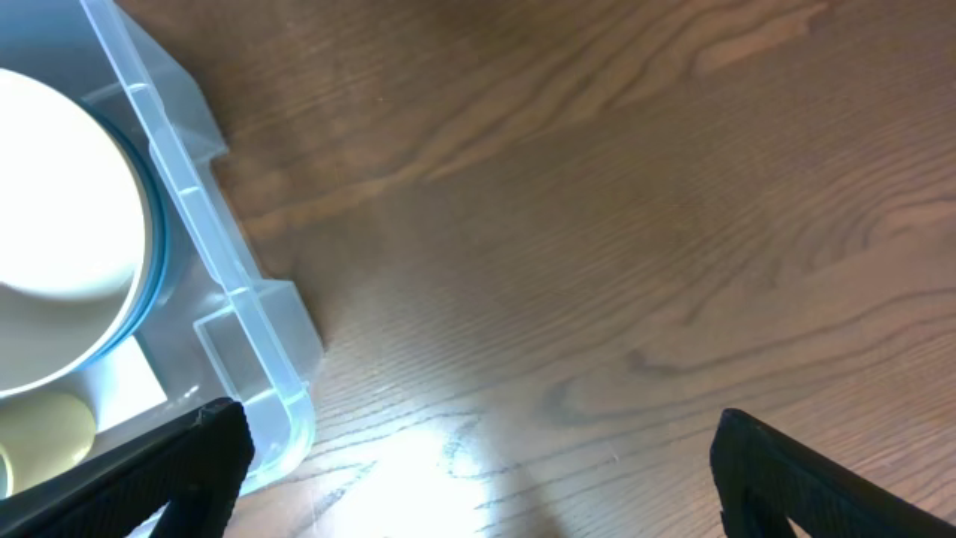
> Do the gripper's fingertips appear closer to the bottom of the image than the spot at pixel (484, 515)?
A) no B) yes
A) no
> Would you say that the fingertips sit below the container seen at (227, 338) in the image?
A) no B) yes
B) yes
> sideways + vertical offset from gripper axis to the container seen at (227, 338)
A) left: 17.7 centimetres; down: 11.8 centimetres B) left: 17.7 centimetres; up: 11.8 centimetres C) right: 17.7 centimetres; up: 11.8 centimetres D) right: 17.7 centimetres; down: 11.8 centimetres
A) left: 17.7 centimetres; down: 11.8 centimetres
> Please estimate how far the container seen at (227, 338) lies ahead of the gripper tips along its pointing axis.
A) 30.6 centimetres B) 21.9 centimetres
B) 21.9 centimetres
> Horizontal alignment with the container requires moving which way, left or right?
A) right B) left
B) left
